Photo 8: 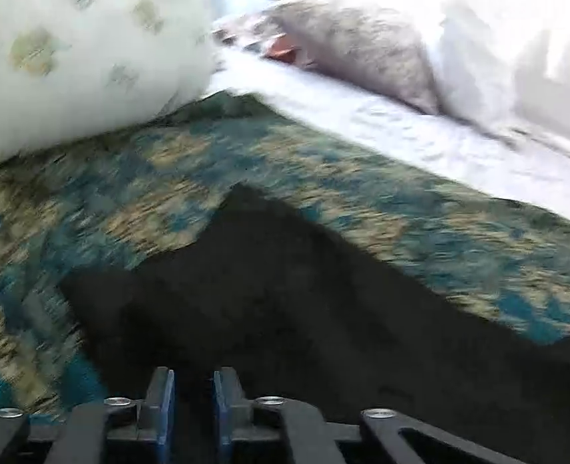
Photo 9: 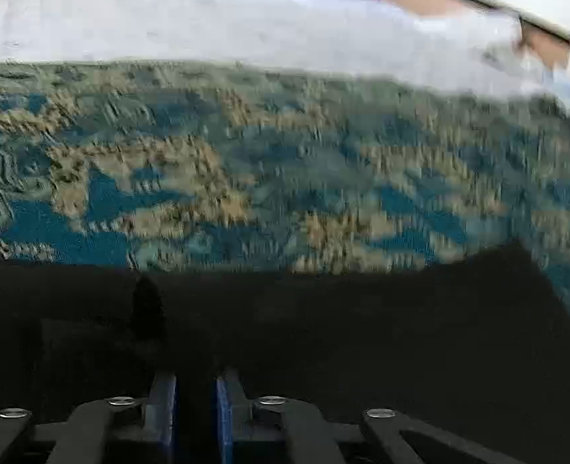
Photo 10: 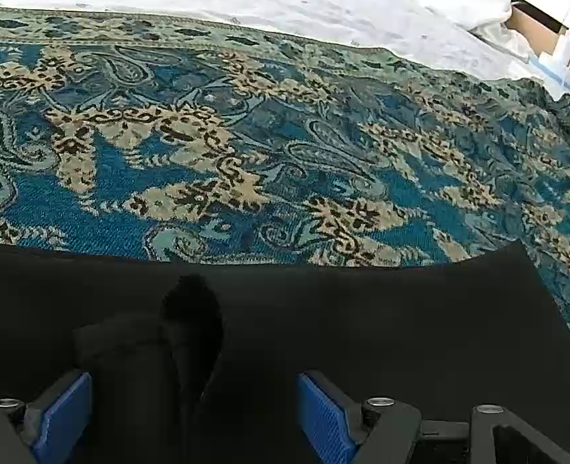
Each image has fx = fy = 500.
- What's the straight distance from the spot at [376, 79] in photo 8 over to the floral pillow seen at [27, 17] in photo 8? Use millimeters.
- Roughly 823 millimeters.
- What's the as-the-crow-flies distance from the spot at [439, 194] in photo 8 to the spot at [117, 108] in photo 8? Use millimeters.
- Roughly 352 millimeters.
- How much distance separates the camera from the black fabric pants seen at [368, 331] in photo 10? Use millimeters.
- Roughly 198 millimeters.
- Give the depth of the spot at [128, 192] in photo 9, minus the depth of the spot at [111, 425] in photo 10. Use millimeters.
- 151 millimeters.
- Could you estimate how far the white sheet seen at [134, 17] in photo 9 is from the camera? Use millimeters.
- Roughly 691 millimeters.
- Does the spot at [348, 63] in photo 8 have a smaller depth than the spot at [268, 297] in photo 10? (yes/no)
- No.
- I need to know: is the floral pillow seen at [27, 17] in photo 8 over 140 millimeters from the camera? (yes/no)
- Yes.
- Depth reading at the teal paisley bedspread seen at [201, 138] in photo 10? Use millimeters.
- Roughly 303 millimeters.
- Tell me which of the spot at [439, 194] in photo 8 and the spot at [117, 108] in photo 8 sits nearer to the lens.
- The spot at [117, 108] in photo 8.
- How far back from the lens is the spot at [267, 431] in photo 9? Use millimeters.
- Roughly 92 millimeters.
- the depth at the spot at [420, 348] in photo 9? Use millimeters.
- Roughly 203 millimeters.
